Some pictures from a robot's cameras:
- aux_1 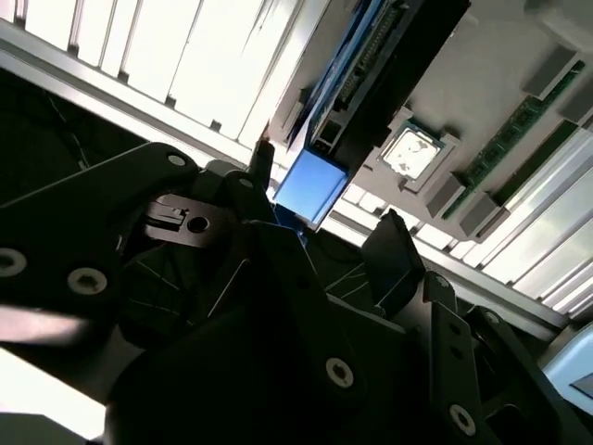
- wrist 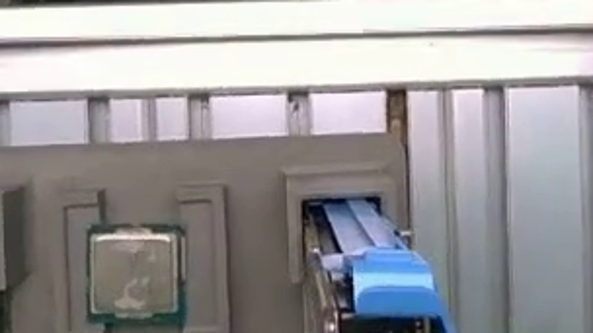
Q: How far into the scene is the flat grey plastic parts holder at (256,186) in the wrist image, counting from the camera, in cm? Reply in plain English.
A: That's 30.1 cm.
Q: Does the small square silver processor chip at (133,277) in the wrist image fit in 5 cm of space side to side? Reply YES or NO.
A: YES.
